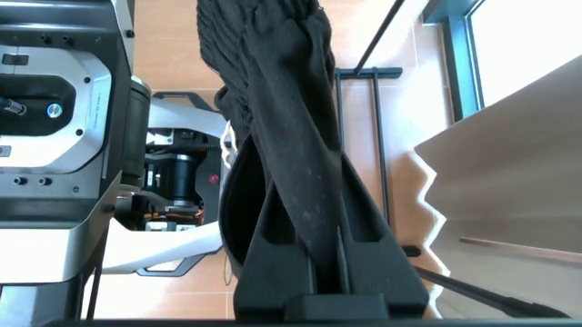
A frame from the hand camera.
| distant one of point x=437, y=288, point x=536, y=32 | Point x=437, y=288. |
| depth to point x=38, y=244 | 11.3 in. |
| depth of point x=511, y=24 | 40.7 in. |
| point x=91, y=192 camera distance | 13.0 in. |
| deeper object, point x=481, y=273 vs point x=175, y=307 | Point x=175, y=307. |
